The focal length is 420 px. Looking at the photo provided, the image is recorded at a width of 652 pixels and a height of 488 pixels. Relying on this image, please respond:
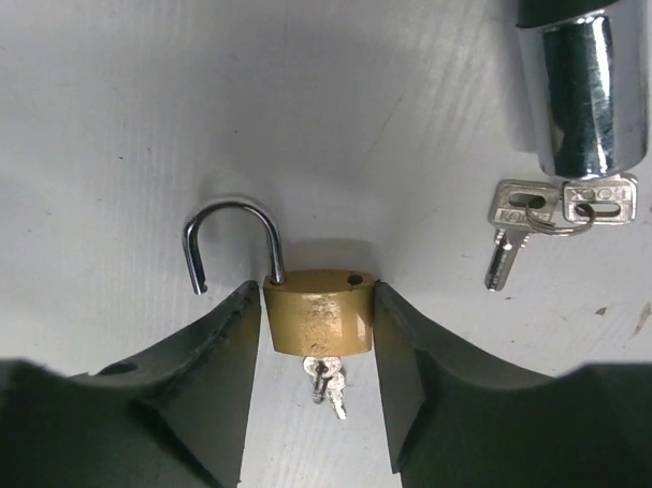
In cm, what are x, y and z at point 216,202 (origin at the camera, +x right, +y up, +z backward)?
(-3.6, 1.4, -13.6)

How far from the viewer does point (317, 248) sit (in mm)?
144

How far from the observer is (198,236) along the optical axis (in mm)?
143

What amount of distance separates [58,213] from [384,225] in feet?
0.364

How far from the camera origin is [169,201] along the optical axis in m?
0.137

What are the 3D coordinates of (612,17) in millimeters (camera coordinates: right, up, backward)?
(59, 47, -87)

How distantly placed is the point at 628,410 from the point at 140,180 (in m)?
0.135

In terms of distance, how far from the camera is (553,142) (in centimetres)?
10.8

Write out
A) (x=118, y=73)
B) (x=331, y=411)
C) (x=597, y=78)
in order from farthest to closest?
(x=331, y=411) → (x=118, y=73) → (x=597, y=78)

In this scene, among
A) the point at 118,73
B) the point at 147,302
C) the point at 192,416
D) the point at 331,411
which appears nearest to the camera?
the point at 192,416

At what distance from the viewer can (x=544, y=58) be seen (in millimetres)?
98

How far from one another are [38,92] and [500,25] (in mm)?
131

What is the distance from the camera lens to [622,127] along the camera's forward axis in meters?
0.099

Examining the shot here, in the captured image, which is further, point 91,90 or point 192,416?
point 91,90

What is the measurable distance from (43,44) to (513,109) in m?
0.133

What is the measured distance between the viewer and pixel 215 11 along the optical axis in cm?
10.8

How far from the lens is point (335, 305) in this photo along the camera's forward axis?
0.138 meters

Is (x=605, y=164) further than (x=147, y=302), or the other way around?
(x=147, y=302)

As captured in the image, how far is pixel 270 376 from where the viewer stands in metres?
0.178

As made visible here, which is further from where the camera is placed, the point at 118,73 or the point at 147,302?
the point at 147,302

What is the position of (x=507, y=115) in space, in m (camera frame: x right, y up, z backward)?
(0.052, 0.037, -0.119)

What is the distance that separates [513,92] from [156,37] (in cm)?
10.0

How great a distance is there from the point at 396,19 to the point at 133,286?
0.127 meters
